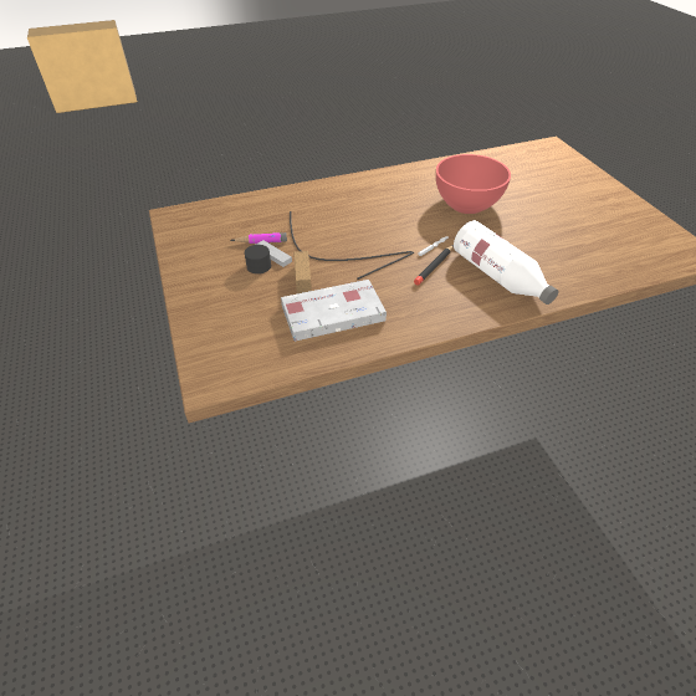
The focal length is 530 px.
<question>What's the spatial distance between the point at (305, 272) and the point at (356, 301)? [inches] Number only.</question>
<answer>4.3</answer>
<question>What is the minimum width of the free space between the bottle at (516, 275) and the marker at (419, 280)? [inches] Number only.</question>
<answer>0.4</answer>
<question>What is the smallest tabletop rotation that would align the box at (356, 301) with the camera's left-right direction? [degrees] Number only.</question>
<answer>18</answer>
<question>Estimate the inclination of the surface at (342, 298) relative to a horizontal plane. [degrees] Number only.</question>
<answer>0</answer>
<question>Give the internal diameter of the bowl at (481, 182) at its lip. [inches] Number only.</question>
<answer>5.6</answer>
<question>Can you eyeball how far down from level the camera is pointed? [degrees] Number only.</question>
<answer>46</answer>
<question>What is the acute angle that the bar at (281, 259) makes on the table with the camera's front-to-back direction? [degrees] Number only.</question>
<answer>47</answer>
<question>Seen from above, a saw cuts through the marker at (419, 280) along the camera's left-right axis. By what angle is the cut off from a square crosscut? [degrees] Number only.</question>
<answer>36</answer>
